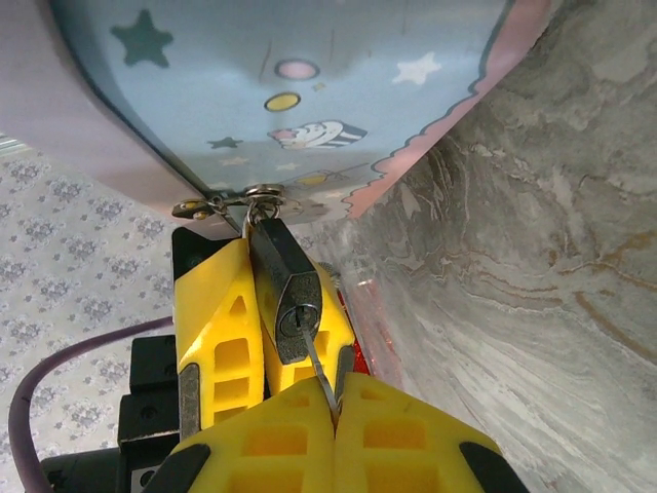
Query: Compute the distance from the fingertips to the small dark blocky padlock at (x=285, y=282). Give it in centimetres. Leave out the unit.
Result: 3.0
